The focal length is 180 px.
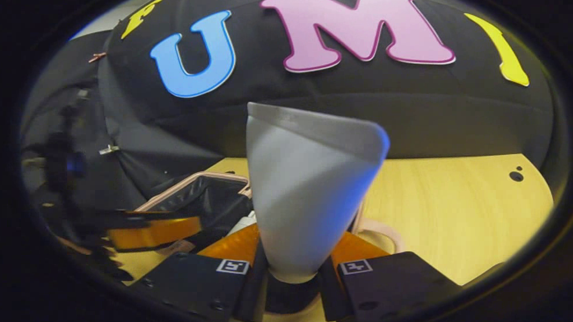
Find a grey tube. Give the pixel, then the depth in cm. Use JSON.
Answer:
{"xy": [307, 188], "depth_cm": 5.5}

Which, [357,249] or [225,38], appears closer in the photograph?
[357,249]

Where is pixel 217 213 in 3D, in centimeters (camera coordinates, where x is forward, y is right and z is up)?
(32.0, -14.0, -12.1)

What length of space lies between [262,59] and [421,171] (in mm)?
512

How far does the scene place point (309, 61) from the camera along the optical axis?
324 mm

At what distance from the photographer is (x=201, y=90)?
1.515 ft

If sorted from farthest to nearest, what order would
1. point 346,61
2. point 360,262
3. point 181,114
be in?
point 181,114, point 346,61, point 360,262

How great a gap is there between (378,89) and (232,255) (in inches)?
16.18

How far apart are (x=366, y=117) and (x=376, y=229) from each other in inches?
11.35

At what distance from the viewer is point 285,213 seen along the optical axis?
6.2 cm

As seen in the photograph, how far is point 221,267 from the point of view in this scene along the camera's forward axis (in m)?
0.062

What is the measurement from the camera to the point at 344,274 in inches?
2.27

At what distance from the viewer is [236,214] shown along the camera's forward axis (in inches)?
12.68

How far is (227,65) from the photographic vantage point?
15.10 inches

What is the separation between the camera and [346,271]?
0.060 meters

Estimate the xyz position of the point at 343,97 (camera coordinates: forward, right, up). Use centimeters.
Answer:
(36.4, 13.0, 16.8)

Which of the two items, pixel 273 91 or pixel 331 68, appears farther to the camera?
pixel 273 91

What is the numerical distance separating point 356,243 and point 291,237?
0.058m
